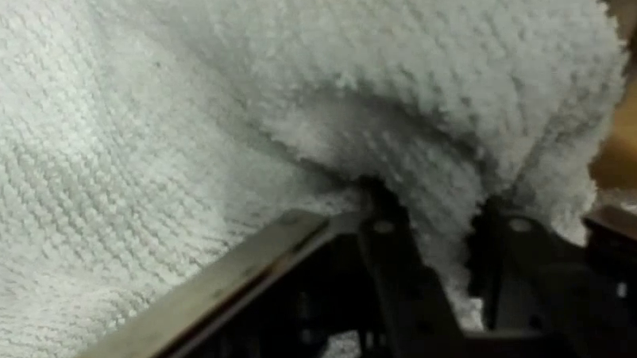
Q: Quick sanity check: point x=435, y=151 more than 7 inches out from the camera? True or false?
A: False.
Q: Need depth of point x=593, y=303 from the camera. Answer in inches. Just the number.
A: 3.7
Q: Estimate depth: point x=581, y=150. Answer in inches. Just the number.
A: 5.8
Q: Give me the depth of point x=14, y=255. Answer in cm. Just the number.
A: 17.2
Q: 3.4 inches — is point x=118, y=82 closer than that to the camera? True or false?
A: False.
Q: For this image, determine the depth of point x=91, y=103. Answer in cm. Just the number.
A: 16.7
